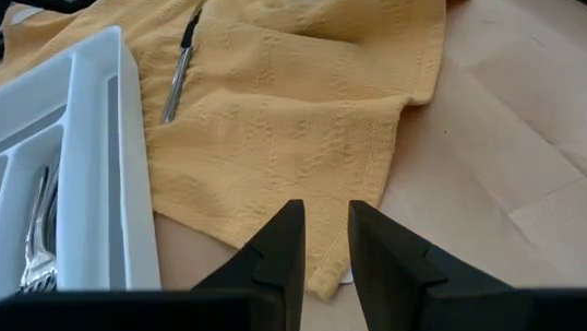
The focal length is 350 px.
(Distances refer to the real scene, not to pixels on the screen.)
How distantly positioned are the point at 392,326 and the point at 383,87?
0.226 meters

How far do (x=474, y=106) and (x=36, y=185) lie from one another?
37.0 centimetres

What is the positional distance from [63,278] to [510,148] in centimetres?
29.9

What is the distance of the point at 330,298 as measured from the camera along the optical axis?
0.204 m

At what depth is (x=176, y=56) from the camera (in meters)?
0.407

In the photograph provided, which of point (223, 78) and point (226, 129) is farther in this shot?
point (223, 78)

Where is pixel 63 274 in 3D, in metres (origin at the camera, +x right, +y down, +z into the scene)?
(-0.153, 0.073, 0.236)

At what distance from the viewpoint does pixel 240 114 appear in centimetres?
29.3

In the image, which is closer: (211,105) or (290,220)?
(290,220)

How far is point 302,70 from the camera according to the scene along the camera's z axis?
0.301 m

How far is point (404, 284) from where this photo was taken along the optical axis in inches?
2.64

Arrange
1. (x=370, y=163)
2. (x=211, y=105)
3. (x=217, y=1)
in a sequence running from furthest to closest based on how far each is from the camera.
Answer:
(x=217, y=1)
(x=211, y=105)
(x=370, y=163)

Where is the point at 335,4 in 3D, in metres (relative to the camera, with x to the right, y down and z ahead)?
(0.035, -0.134, 0.294)

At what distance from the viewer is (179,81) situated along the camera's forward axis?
1.228 ft

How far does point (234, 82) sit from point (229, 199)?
126 mm

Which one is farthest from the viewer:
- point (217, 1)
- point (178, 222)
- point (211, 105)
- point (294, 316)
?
point (217, 1)

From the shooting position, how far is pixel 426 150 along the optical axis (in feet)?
0.779

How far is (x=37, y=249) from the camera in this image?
0.257 metres

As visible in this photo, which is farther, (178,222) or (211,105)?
(211,105)

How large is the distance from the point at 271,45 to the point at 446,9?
0.520ft

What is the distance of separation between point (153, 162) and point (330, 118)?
0.165 metres

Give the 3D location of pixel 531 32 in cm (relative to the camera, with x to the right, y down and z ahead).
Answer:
(18.0, -10.0, 26.3)

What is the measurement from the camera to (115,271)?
10.28 inches
